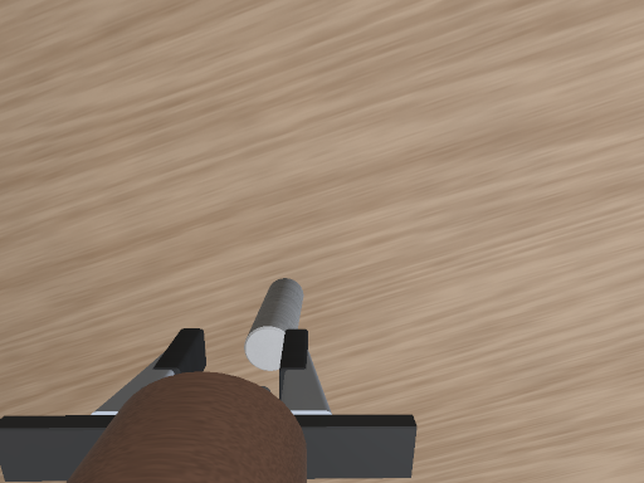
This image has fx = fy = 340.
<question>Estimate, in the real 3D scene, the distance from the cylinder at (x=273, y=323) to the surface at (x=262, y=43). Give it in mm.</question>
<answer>Straight line: 171 mm.</answer>
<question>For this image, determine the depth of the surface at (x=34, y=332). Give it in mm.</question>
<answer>Approximately 265 mm.</answer>
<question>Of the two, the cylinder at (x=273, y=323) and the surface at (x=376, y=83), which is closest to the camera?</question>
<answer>The cylinder at (x=273, y=323) is closer to the camera.</answer>
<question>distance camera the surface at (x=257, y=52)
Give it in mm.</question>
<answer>It's 214 mm away.</answer>
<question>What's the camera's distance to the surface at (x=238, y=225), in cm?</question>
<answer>The surface at (x=238, y=225) sits about 24.1 cm away.</answer>
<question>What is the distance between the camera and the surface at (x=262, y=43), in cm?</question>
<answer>Looks like 21.3 cm.</answer>
